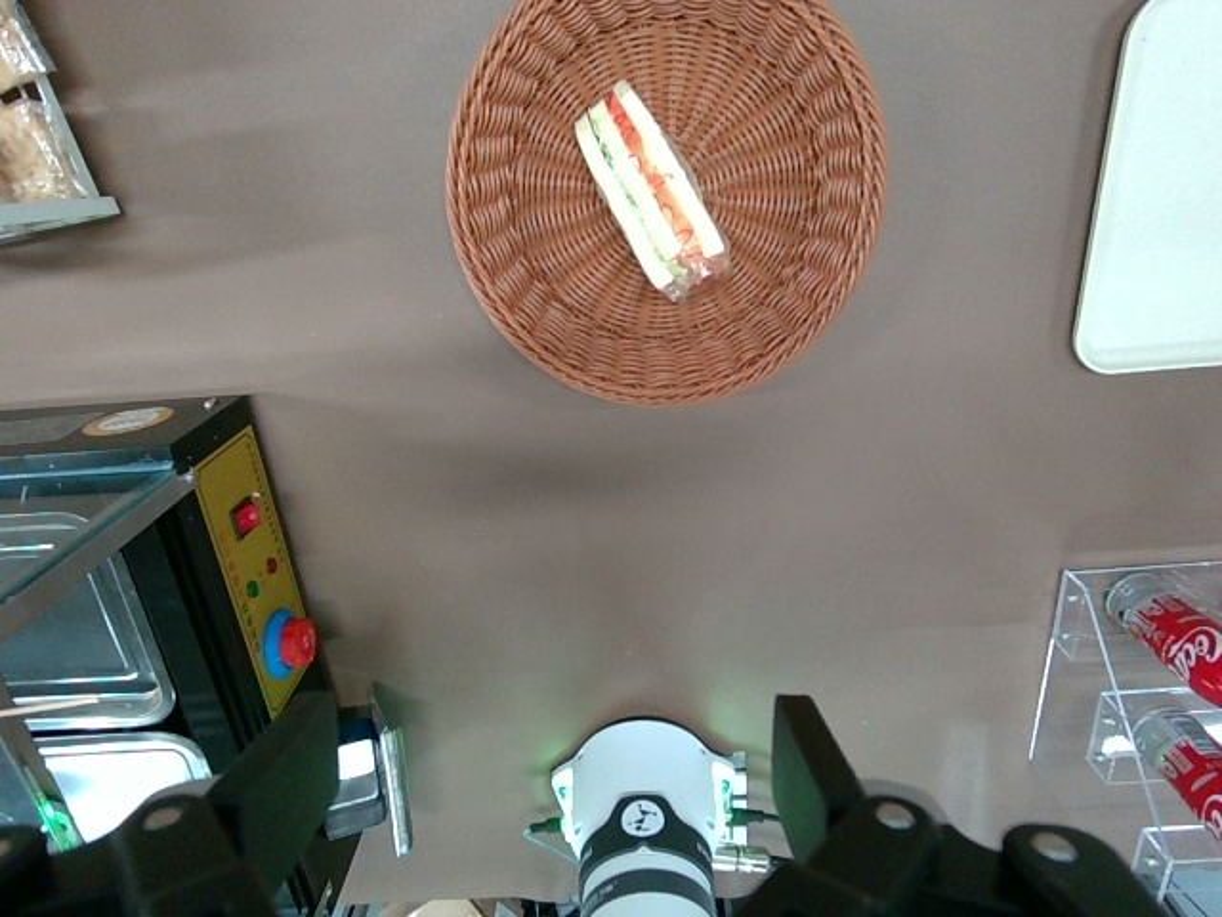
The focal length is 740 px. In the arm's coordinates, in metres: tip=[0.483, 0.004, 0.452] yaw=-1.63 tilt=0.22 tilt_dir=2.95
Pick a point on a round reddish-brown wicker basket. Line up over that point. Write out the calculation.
Round reddish-brown wicker basket: at (537, 287)
Spot straight below the gripper: (612, 323)
Gap right in the picture: about -0.055 m
Gap up in the picture: about 0.029 m
Picture right, in the arm's axes = (cos(yaw), sin(yaw)) = (cos(-1.63), sin(-1.63)) = (-0.059, -0.998)
Picture up, in the arm's axes = (-sin(yaw), cos(yaw)) = (0.998, -0.059)
Move = gap right * picture right + gap up * picture up = -0.055 * (-0.059, -0.998) + 0.029 * (0.998, -0.059) = (0.032, 0.053) m
Target = tip + move = (0.483, 0.004) + (0.032, 0.053) = (0.515, 0.057) m
Length of the move = sqrt(0.032^2 + 0.053^2) = 0.062 m
Already lined up (within 0.02 m)? 0.062 >= 0.02, so no
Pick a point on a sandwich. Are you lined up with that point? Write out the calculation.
Sandwich: at (650, 182)
Spot straight below the gripper: (612, 323)
Gap right in the picture: about 0.027 m
Gap up in the picture: about 0.103 m
Picture right, in the arm's axes = (cos(yaw), sin(yaw)) = (cos(-1.63), sin(-1.63)) = (-0.059, -0.998)
Picture up, in the arm's axes = (-sin(yaw), cos(yaw)) = (0.998, -0.059)
Move = gap right * picture right + gap up * picture up = 0.027 * (-0.059, -0.998) + 0.103 * (0.998, -0.059) = (0.101, -0.033) m
Target = tip + move = (0.483, 0.004) + (0.101, -0.033) = (0.584, -0.029) m
Length of the move = sqrt(0.101^2 + (-0.033)^2) = 0.106 m
Lined up (within 0.02 m)? 0.106 >= 0.02, so no
